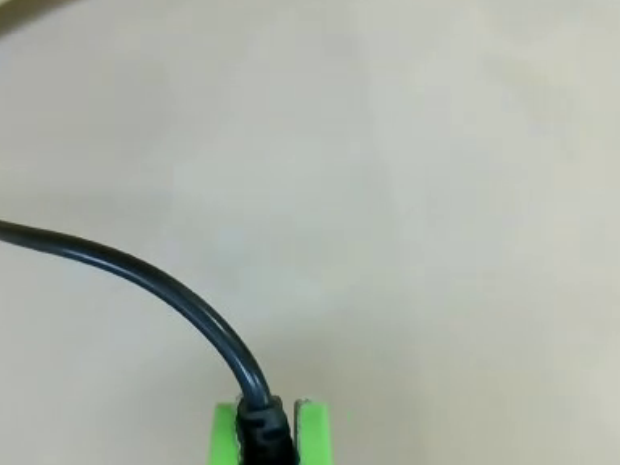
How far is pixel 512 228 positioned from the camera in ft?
1.031

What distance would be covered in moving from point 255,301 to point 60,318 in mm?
110

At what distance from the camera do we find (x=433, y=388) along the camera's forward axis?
1.020ft

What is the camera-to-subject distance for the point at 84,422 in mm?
301

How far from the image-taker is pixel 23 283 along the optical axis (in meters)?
0.301

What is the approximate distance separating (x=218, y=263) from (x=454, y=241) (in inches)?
5.02

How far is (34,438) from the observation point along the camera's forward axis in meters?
0.299

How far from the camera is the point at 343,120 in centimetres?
31.0

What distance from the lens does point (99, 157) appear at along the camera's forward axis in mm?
304

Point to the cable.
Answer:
(131, 262)

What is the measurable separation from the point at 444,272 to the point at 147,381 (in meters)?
0.173

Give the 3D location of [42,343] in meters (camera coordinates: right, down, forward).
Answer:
(-0.150, 0.061, 0.301)

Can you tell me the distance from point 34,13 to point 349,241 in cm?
22.6

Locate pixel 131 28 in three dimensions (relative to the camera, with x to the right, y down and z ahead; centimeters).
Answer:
(-9.7, -11.7, 30.5)

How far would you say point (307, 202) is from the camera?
12.16 inches
